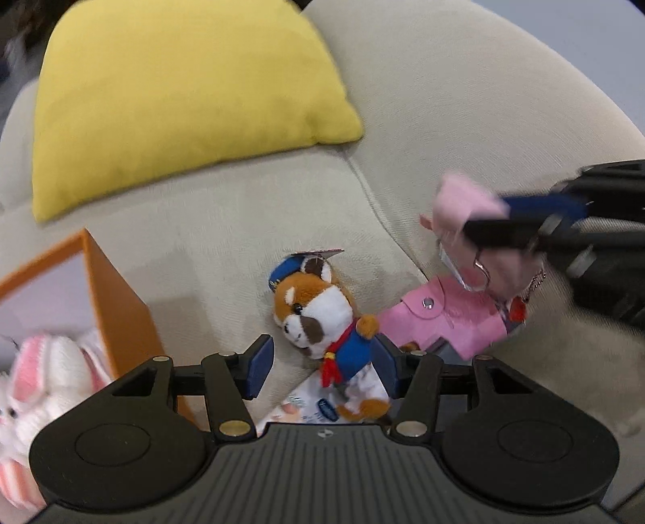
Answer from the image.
Guess how far the yellow cushion seen at (182, 93) is from the lens. Round it. Answer: 10 inches
Depth comparison between the orange box seen at (117, 298) and the spot at (397, 426): which is farther? Answer: the orange box seen at (117, 298)
From where this photo was taken, how far away is the brown-and-white plush dog seen at (319, 310)? Round it. Answer: 8 inches
From where this photo was taken, how far away is the spot at (326, 140)? Round it. Answer: 14 inches
Camera-to-spot at (234, 82) range? Round it. Answer: 11 inches
I want the depth gap: how far behind the spot at (490, 443) is the spot at (283, 227)? Round it. Answer: 9 inches
